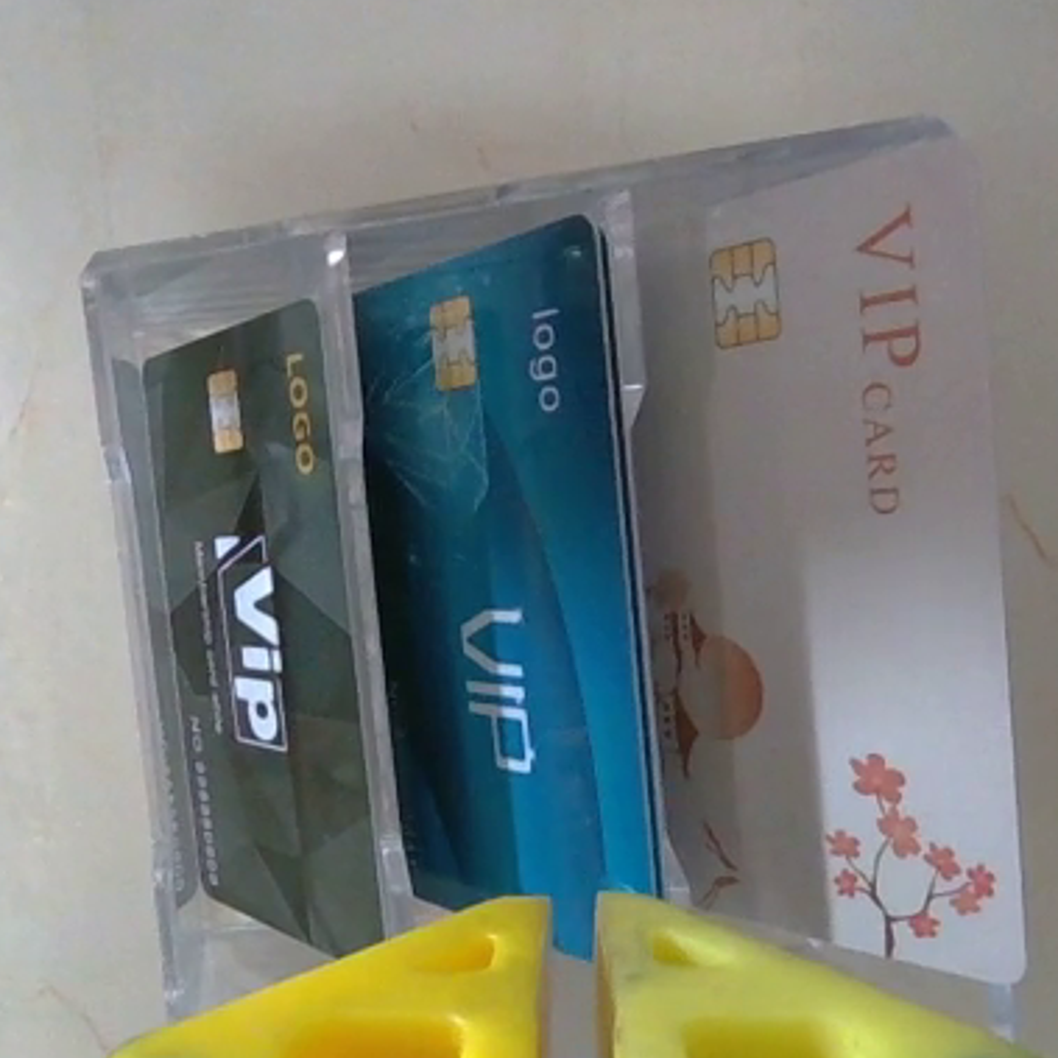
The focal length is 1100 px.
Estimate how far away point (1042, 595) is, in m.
0.171
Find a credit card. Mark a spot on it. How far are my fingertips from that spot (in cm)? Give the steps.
Where the fingertips would meet: at (574, 950), depth ≈ 9.4 cm
Credit card: at (249, 584), depth ≈ 15.0 cm
Forward = object depth - fingertip depth = 15.0 - 9.4 = 5.6 cm
Right of the fingertips ≈ -4.4 cm
Down from the fingertips ≈ -3.0 cm
Distance = sqrt(forward^2 + right^2 + down^2) = sqrt(5.6^2 + (-4.4)^2 + (-3.0)^2) = 7.7 cm
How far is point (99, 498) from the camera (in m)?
0.181
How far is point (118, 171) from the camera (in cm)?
17.7
